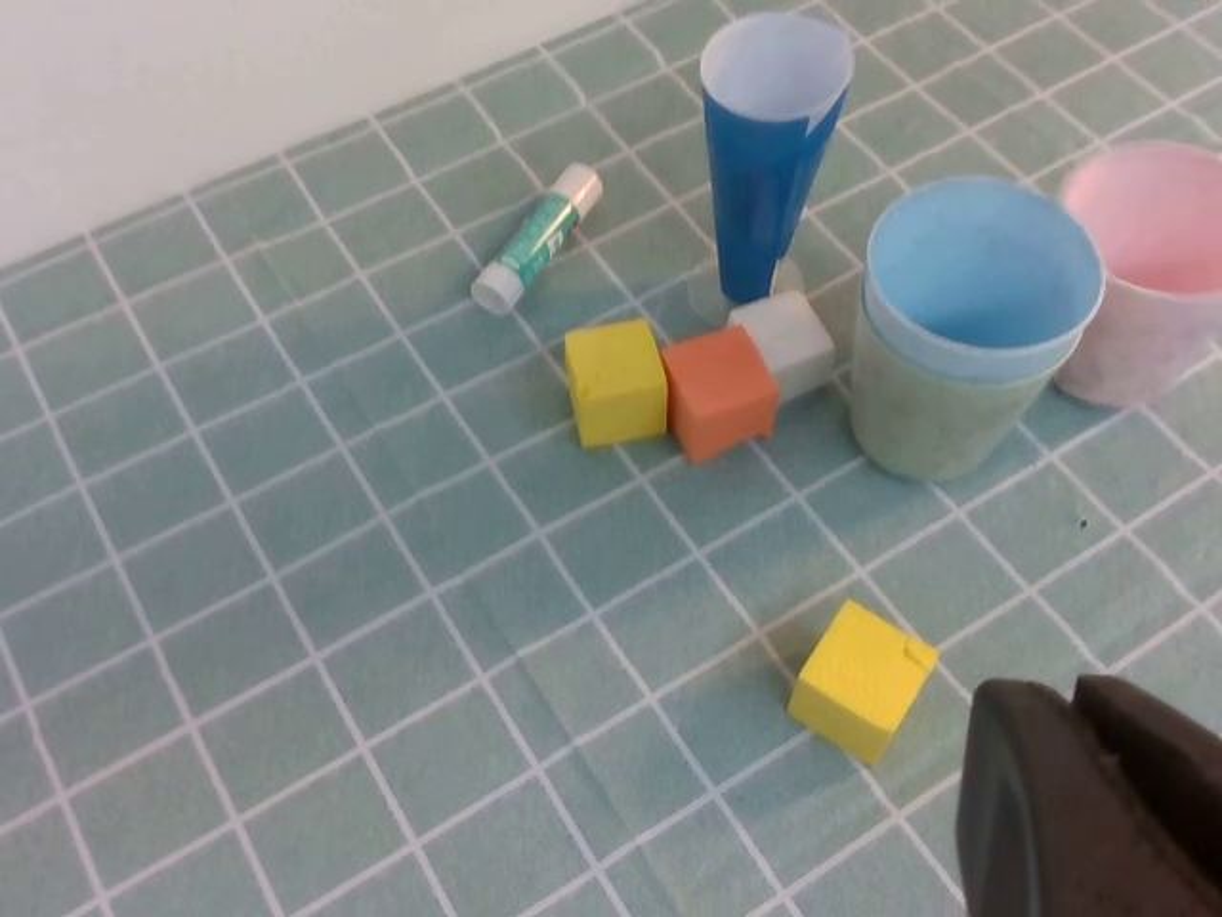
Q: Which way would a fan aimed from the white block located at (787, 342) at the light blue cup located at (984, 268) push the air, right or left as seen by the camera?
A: Right
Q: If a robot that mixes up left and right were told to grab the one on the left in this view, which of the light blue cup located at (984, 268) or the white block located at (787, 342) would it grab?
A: The light blue cup
